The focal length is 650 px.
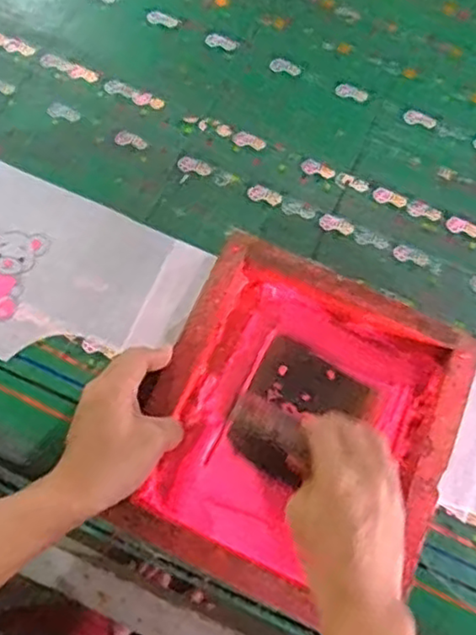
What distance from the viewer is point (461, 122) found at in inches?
26.77

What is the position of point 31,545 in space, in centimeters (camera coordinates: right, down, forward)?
(-13.8, 15.1, 44.5)

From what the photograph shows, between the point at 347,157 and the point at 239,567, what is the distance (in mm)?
403

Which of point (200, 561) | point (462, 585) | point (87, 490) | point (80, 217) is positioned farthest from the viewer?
point (80, 217)

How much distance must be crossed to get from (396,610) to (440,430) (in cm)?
15.8

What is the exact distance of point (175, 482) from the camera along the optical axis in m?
0.560

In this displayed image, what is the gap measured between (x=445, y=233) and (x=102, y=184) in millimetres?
343

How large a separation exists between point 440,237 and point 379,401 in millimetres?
175

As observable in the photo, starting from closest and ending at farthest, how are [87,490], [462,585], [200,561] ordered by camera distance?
[87,490], [200,561], [462,585]

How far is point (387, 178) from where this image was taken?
667 mm

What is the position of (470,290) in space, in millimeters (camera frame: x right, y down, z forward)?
(219, -27, 622)

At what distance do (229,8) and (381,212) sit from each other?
28.8 centimetres

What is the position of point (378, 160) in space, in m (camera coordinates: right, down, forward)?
(0.146, -0.163, 0.668)

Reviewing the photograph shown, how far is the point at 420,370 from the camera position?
0.593 meters

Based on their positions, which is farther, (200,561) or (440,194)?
(440,194)

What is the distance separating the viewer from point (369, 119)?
67.3 cm

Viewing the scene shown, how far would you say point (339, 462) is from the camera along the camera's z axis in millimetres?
464

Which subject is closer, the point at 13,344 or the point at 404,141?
the point at 13,344

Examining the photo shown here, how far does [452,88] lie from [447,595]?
0.492 metres

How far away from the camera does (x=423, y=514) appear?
0.527 meters

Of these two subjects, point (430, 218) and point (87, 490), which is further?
point (430, 218)

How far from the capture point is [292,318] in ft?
1.994

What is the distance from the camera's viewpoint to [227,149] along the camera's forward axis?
659mm
